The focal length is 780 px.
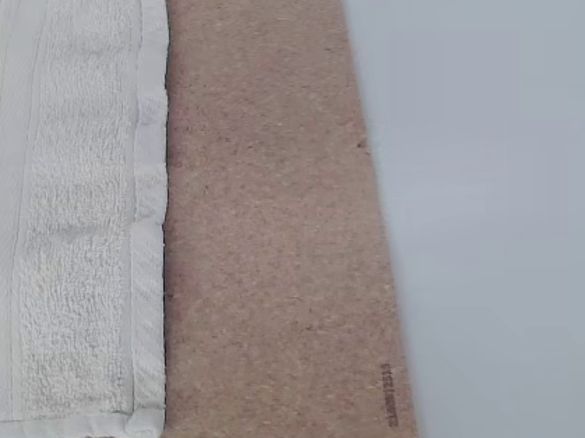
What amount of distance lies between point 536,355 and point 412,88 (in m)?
0.13

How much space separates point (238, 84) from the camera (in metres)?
0.33

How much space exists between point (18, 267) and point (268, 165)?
0.11m

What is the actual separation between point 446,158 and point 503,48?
2.60 inches

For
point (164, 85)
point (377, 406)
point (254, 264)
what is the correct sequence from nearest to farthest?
point (377, 406) → point (254, 264) → point (164, 85)

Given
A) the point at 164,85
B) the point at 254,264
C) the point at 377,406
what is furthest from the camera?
the point at 164,85

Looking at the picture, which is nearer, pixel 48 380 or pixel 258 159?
pixel 48 380

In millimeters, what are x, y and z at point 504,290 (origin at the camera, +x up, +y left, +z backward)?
(-27, -78, -274)

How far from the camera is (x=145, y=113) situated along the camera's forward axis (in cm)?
31.6

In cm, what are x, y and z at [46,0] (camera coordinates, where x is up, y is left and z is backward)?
(11.2, 12.8, -36.6)

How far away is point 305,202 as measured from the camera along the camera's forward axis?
0.996ft

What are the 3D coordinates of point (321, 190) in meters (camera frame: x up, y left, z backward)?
(0.011, -0.012, -0.306)

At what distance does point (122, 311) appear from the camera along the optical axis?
272 mm

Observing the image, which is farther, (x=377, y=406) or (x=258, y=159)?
(x=258, y=159)

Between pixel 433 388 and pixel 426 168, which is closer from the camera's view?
pixel 433 388

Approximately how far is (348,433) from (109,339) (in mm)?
90

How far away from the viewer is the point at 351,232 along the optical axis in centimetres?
29.6

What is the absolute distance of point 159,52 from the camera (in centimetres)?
33.5

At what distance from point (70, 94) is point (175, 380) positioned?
137 millimetres

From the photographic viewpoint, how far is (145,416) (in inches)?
9.89

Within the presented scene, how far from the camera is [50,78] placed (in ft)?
1.07

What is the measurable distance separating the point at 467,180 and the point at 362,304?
6.8 cm

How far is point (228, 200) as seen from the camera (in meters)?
0.31
